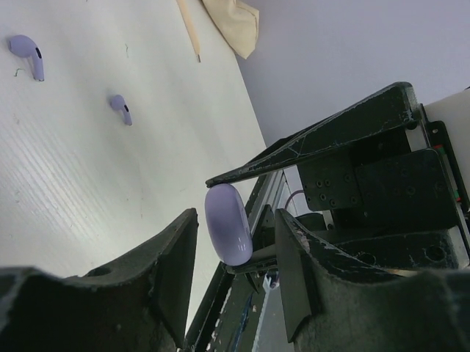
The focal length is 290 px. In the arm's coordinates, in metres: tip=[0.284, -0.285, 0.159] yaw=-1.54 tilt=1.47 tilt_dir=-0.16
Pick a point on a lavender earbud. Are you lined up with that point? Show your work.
Lavender earbud: at (22, 45)
Going straight down, the gripper lands at: (220, 215)
Offset right in the picture ≈ -0.073 m
Offset up in the picture ≈ 0.130 m
Picture right, in the arm's axes = (cos(yaw), sin(yaw)) = (cos(-1.54), sin(-1.54)) = (0.031, -1.000)
Picture up, in the arm's axes = (-sin(yaw), cos(yaw)) = (1.000, 0.031)
Move = offset right × picture right + offset up × picture up = -0.073 × (0.031, -1.000) + 0.130 × (1.000, 0.031) = (0.128, 0.077) m
New position = tip + move = (0.284, -0.285) + (0.128, 0.077) = (0.412, -0.208) m
Distance to move = √(0.128² + 0.077²) = 0.149 m
Lined up (within 0.02 m)? 0.149 ≥ 0.02, so no
